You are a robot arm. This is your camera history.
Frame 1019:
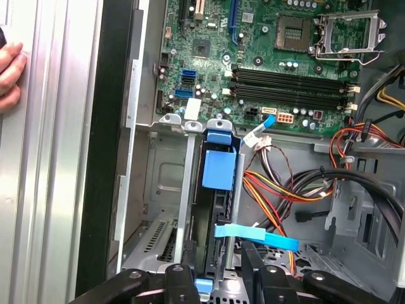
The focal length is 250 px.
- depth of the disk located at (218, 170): 6.9 inches
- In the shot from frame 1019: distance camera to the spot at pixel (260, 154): 12.3 inches
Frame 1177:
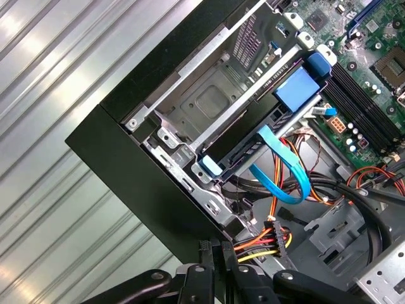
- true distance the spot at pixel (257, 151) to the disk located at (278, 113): 1.3 inches
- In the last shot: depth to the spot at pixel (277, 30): 7.6 inches
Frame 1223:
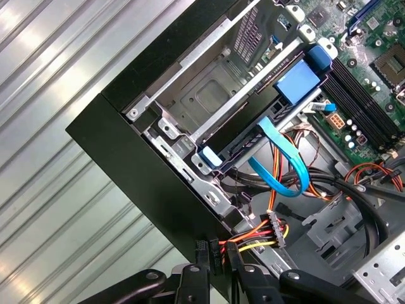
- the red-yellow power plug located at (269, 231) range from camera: 6.9 inches
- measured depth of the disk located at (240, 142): 7.4 inches
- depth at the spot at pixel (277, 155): 10.6 inches
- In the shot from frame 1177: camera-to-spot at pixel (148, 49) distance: 13.3 inches
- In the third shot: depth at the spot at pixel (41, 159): 13.7 inches
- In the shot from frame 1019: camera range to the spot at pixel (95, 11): 13.0 inches
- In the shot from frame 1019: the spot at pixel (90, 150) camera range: 6.3 inches
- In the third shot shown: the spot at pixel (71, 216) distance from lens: 13.8 inches
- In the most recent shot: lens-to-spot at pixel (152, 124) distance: 7.0 inches
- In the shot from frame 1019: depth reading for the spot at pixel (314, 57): 12.1 inches
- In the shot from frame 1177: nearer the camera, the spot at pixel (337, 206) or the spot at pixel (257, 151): The spot at pixel (257, 151)
